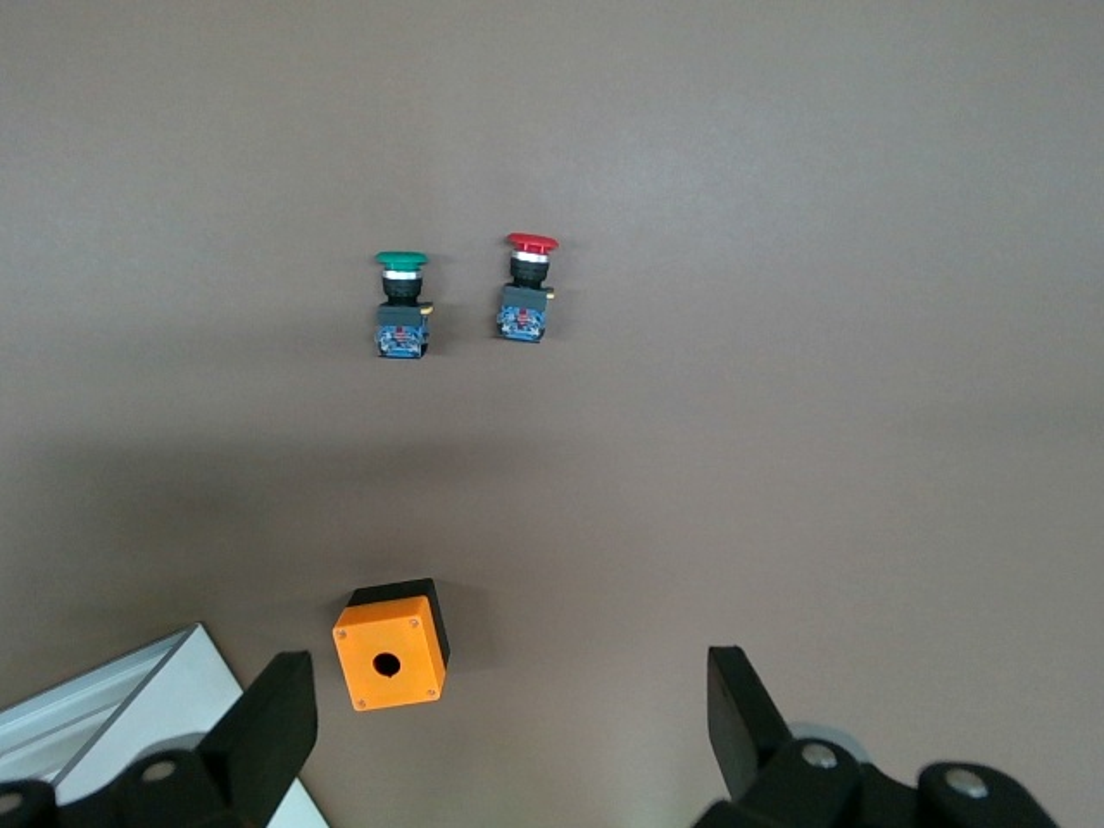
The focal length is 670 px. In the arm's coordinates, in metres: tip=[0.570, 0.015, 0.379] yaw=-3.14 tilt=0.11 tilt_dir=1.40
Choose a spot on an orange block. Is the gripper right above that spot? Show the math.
Orange block: at (388, 633)
Where the gripper would land: (547, 382)
Offset right in the picture ≈ -0.126 m
Offset up in the picture ≈ -0.191 m
Picture right, in the arm's axes = (cos(yaw), sin(yaw)) = (cos(-3.14), sin(-3.14)) = (-1.000, -0.002)
Picture up, in the arm's axes = (-sin(yaw), cos(yaw)) = (0.002, -1.000)
Move = offset right × picture right + offset up × picture up = -0.126 × (-1.000, -0.002) + (-0.191) × (0.002, -1.000) = (0.126, 0.191) m
Target = tip + move = (0.570, 0.015) + (0.126, 0.191) = (0.696, 0.206) m
Length of the move = √(0.126² + 0.191²) = 0.229 m
Lined up (within 0.02 m)? 0.229 ≥ 0.02, so no
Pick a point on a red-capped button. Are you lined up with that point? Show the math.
Red-capped button: at (526, 242)
Where the gripper would land: (547, 382)
Offset right in the picture ≈ -0.013 m
Offset up in the picture ≈ 0.110 m
Picture right, in the arm's axes = (cos(yaw), sin(yaw)) = (cos(-3.14), sin(-3.14)) = (-1.000, -0.002)
Picture up, in the arm's axes = (-sin(yaw), cos(yaw)) = (0.002, -1.000)
Move = offset right × picture right + offset up × picture up = -0.013 × (-1.000, -0.002) + 0.110 × (0.002, -1.000) = (0.013, -0.110) m
Target = tip + move = (0.570, 0.015) + (0.013, -0.110) = (0.583, -0.095) m
Length of the move = √(0.013² + (-0.110)²) = 0.111 m
Lined up (within 0.02 m)? 0.111 ≥ 0.02, so no
